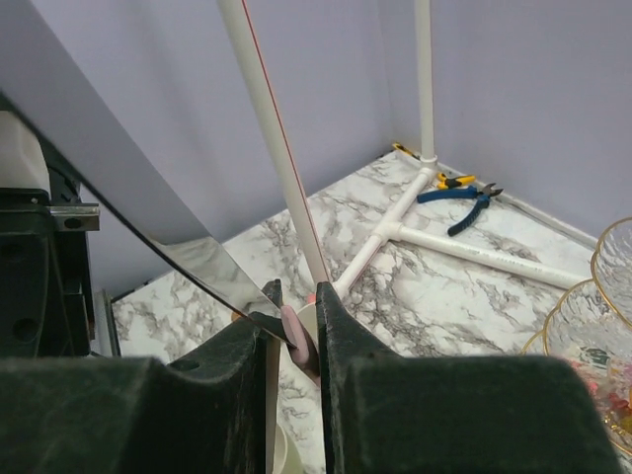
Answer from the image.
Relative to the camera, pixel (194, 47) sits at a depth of 642 mm.
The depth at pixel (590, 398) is 31 mm.
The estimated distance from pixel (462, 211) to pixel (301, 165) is 359 mm.
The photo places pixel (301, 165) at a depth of 868 mm.
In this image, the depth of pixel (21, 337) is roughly 151 mm.
